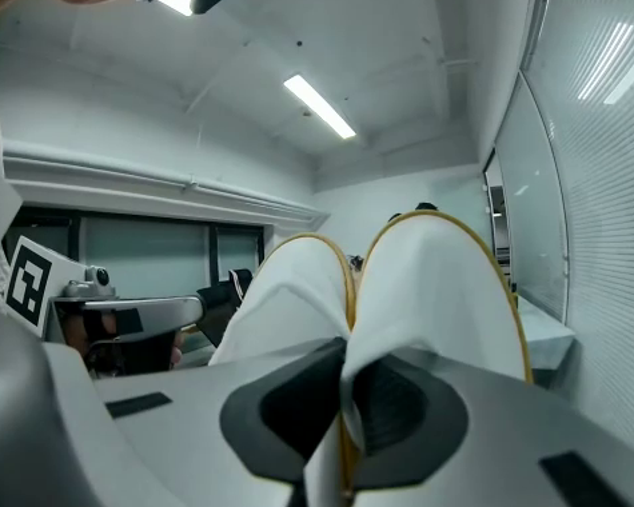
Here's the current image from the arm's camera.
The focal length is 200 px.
> What depth would a depth sensor at the camera report for point x=413, y=120? I need it in meters.
2.68
> the depth at point x=490, y=87? I need it in meters.
1.08
> How far apart, point to point, are point x=403, y=180 and point x=413, y=120? I need it in meters.
1.07
> So which is further, point x=403, y=180 or point x=183, y=264?
point x=403, y=180
> How far away from the viewer does point x=263, y=198 sit? I need it in meters.
2.53
> Point x=443, y=203 or point x=373, y=163, which one's closer?
point x=443, y=203
